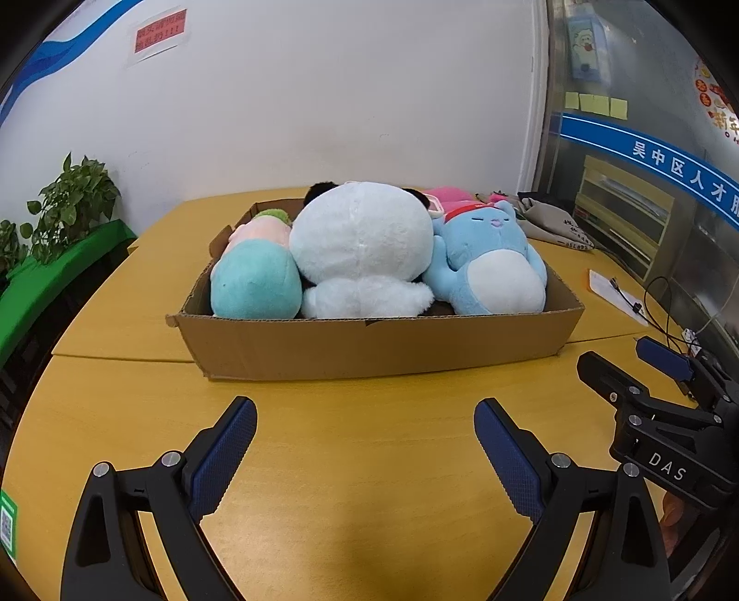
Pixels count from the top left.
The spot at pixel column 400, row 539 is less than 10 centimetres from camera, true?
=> No.
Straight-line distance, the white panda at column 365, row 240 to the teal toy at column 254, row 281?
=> Looks like 11.1 centimetres.
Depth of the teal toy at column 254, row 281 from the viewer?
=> That's 24.9 centimetres.
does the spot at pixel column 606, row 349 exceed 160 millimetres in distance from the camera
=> Yes.
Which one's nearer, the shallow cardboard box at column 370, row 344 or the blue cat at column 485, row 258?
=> The shallow cardboard box, I think.
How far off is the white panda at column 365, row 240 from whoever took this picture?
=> 25.8 centimetres.
